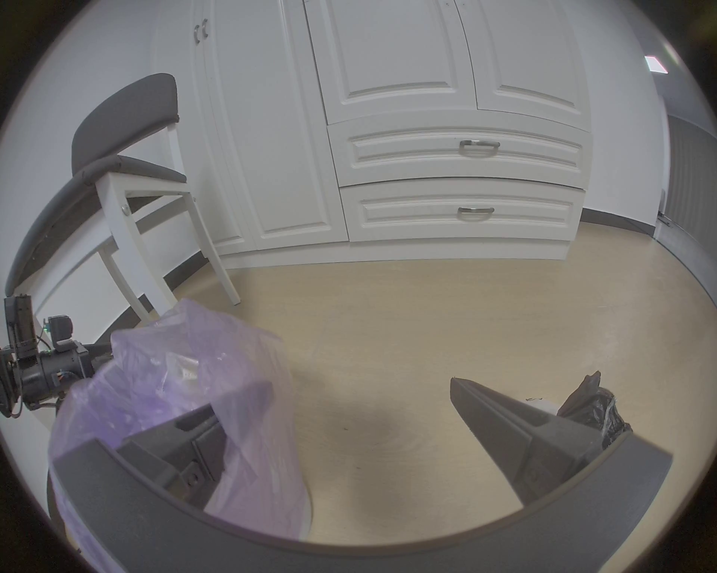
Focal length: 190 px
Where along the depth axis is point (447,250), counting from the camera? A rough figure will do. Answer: roughly 23 in
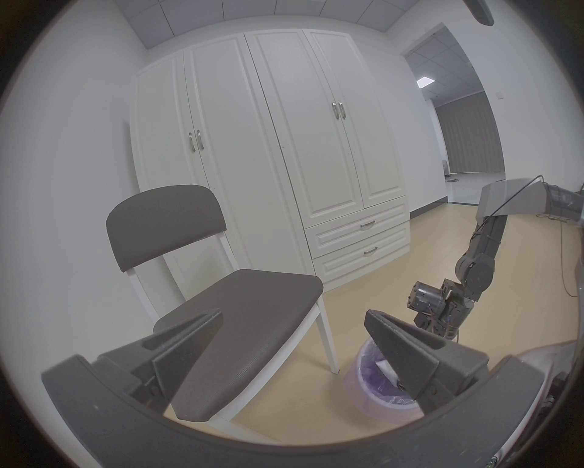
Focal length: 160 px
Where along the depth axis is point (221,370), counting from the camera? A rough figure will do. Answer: roughly 7 in
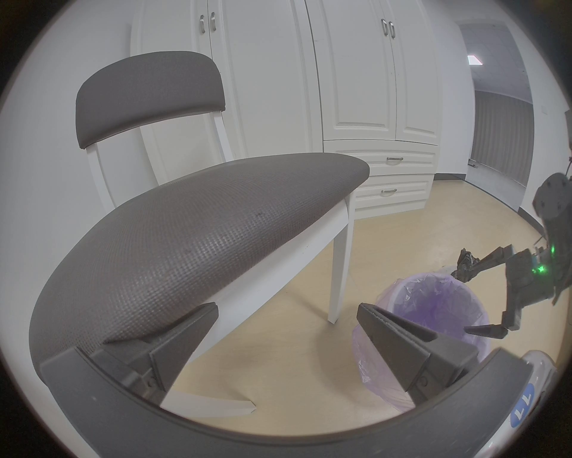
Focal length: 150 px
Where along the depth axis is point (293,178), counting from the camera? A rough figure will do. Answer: roughly 5 in
